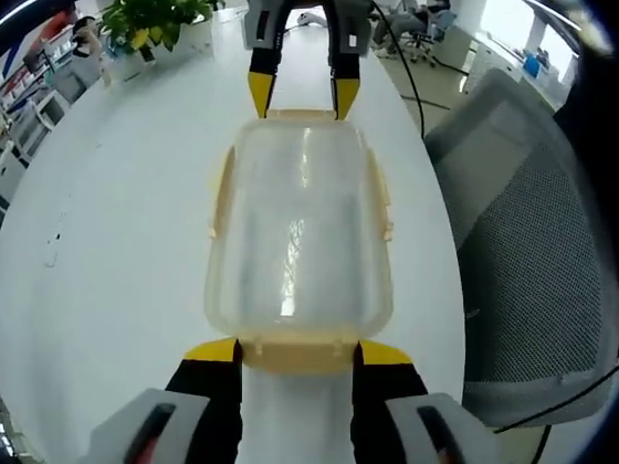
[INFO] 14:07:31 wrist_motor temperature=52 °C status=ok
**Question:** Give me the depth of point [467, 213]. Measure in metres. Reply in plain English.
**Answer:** Around 0.29 metres.

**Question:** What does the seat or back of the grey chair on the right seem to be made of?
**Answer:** It seems to be made of a mesh fabric.

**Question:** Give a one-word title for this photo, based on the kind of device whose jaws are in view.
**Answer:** Gripper

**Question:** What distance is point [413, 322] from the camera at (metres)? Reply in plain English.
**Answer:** 0.20 metres from the camera.

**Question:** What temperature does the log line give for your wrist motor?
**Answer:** 52 °C

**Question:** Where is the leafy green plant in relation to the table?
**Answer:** At the table's far end

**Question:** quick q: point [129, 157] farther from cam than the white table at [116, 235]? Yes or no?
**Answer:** Yes

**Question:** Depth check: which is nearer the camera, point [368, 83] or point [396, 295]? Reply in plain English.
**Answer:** Point [396, 295], by the look of it.

